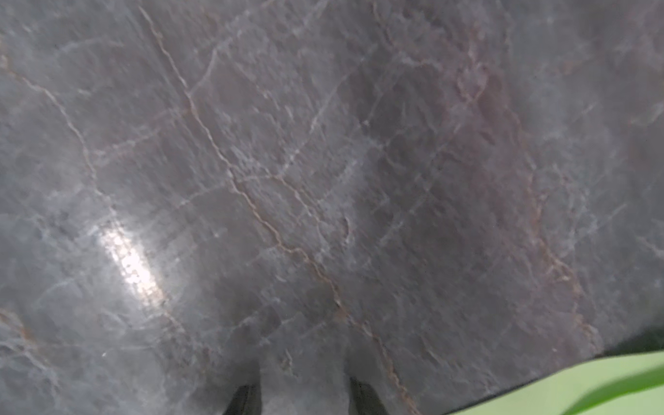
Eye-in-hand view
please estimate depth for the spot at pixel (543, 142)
10.3 centimeters
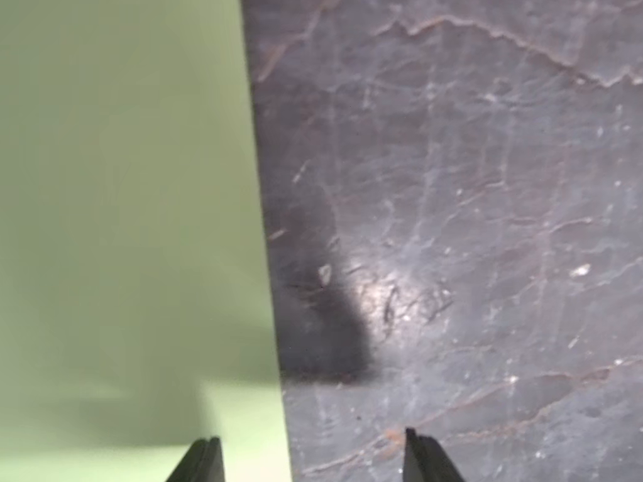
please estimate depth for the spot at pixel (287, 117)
7.9 centimeters
